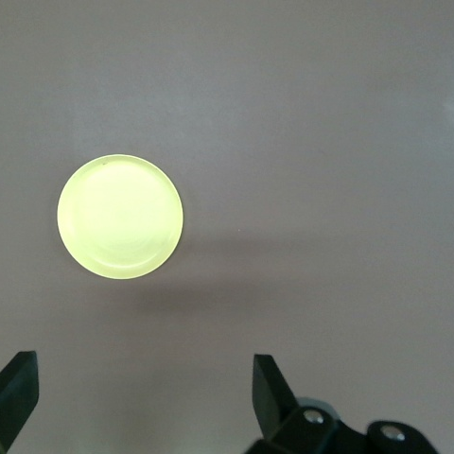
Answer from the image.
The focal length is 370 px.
The yellow plate located at (x=120, y=210) lies at roughly 55.3 centimeters from the camera.
The width across the yellow plate located at (x=120, y=210) works out to 18.5 centimeters.
